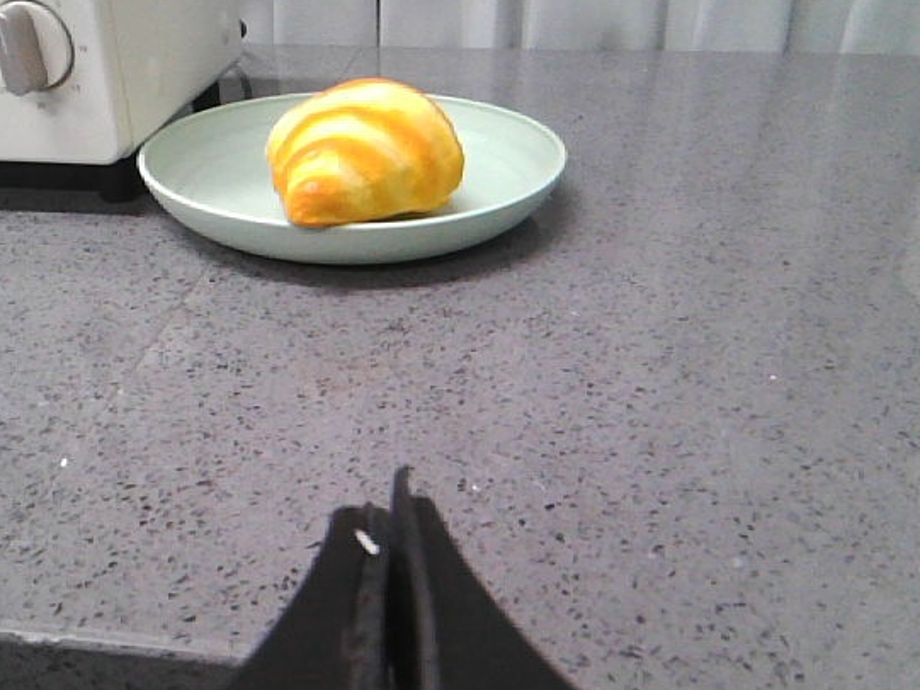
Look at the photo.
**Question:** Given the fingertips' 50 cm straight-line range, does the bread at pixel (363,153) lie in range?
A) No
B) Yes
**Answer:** B

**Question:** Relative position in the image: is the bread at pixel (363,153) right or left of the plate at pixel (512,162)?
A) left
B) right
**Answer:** A

